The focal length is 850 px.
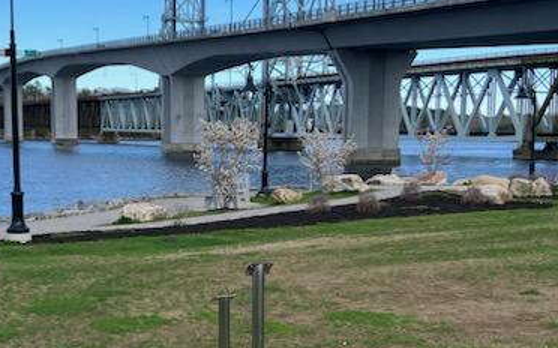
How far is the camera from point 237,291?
12096 mm

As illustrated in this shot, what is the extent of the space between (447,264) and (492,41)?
49.7 m

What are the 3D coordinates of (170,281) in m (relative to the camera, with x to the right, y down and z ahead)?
(-1.68, 1.65, 13.00)

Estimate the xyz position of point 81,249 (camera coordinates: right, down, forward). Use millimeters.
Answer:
(-3970, 1525, 16897)

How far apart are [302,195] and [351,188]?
298cm

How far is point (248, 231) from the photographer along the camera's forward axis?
20.3m

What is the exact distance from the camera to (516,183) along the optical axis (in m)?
29.2

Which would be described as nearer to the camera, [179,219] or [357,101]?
[179,219]

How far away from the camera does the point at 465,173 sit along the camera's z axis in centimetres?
6922

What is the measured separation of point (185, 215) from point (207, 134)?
223 inches

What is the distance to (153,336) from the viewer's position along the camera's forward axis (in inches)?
373

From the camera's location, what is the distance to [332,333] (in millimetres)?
9628

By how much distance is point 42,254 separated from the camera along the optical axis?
16.1 metres

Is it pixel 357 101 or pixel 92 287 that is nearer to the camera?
pixel 92 287

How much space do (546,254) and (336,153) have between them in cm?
2518

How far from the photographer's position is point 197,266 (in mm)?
14494

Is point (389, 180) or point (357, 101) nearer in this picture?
point (389, 180)

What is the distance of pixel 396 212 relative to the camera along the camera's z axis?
24.3m

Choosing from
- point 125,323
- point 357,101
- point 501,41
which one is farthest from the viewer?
point 357,101

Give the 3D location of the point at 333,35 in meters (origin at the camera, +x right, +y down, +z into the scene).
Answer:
(4.53, -11.61, 71.57)

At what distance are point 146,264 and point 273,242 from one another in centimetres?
404

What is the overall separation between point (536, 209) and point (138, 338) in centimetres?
1784

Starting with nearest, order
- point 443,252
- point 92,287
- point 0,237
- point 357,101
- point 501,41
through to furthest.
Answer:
point 92,287
point 443,252
point 0,237
point 501,41
point 357,101
